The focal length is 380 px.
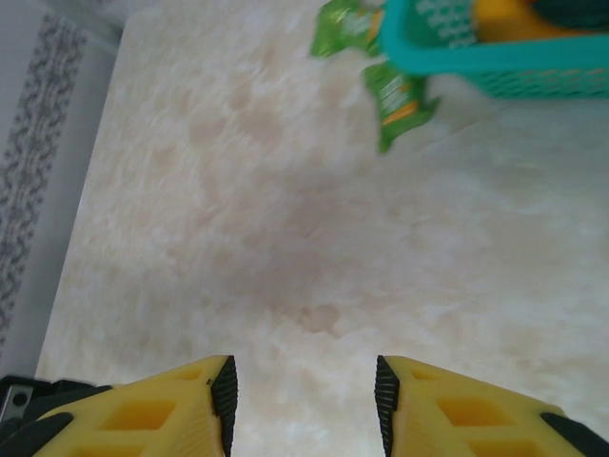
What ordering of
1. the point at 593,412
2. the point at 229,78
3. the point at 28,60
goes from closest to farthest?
the point at 593,412 < the point at 229,78 < the point at 28,60

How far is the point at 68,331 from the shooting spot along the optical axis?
0.567m

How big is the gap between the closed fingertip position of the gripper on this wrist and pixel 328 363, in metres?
0.230

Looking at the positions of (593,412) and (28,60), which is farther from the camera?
(28,60)

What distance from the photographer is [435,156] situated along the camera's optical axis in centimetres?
29.2

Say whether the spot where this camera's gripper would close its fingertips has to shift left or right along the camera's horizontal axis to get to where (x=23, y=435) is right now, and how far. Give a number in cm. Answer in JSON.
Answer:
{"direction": "left", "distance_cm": 4.4}

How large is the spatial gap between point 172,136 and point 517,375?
1.549 ft

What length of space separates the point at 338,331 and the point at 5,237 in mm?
595

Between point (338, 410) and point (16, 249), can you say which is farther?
point (16, 249)

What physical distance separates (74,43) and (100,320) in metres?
0.494

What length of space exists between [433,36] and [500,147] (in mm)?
93

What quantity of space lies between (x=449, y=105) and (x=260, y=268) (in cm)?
22.4

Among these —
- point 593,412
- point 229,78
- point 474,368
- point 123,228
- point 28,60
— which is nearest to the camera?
point 593,412

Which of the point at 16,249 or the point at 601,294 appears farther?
the point at 16,249

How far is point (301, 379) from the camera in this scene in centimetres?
32.2

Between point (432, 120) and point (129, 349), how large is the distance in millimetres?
437

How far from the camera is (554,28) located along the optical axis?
23.5 cm

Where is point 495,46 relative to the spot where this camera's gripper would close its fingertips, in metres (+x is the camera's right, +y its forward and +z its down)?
(0.090, 0.082, -0.123)

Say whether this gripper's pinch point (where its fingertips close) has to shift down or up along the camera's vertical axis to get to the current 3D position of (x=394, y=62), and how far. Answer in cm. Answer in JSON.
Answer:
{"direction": "up", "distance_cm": 13.0}

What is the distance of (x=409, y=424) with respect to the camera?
68 mm

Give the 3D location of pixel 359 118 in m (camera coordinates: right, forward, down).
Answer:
(0.050, 0.340, -0.104)

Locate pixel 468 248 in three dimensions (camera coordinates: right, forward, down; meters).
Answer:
(0.117, 0.265, 0.012)

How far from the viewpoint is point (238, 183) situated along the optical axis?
41.5cm

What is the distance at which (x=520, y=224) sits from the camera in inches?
9.82

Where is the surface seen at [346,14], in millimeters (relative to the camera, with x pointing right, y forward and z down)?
(39, 345, -202)

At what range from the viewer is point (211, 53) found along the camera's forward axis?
0.495 metres

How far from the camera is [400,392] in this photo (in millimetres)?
74
